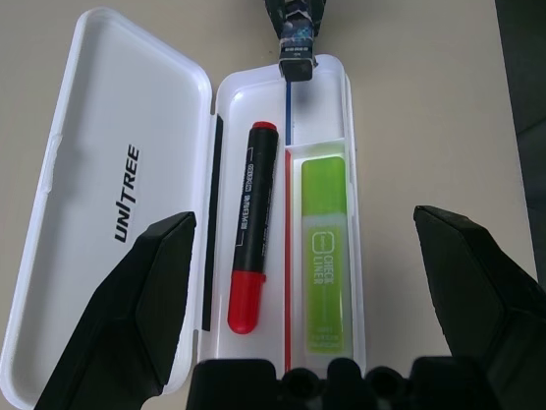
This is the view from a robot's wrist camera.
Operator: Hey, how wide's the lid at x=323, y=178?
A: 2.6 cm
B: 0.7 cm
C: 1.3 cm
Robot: A
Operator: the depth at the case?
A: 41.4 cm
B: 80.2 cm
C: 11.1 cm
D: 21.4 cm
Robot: D
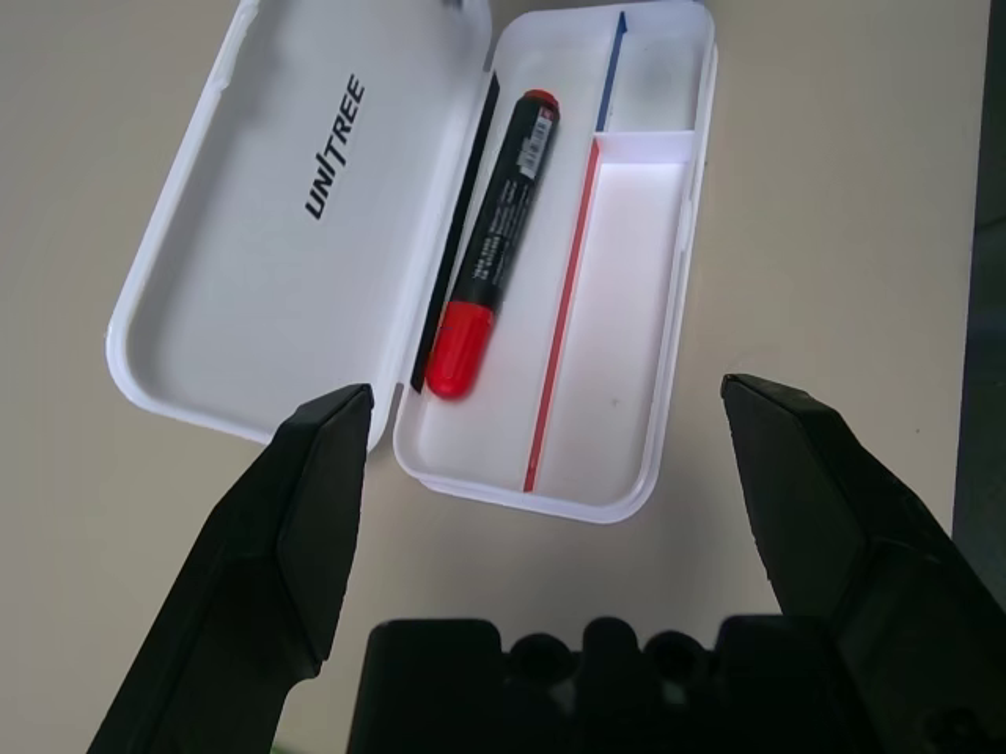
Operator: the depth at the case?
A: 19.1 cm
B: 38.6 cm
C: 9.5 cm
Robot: A
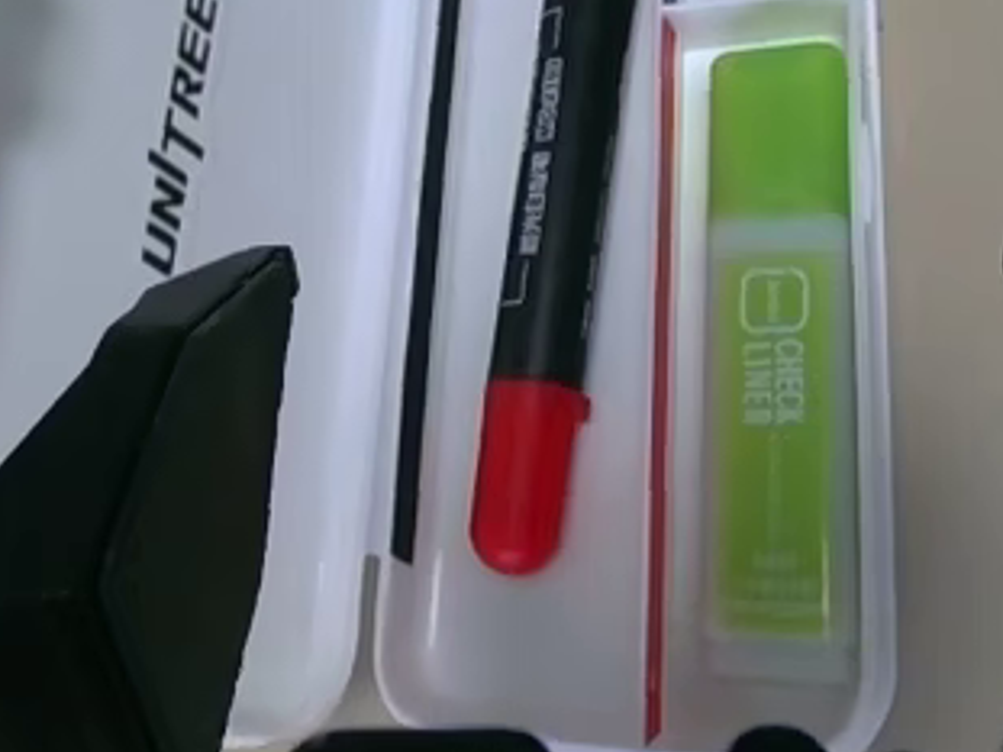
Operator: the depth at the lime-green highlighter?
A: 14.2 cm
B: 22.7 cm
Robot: B
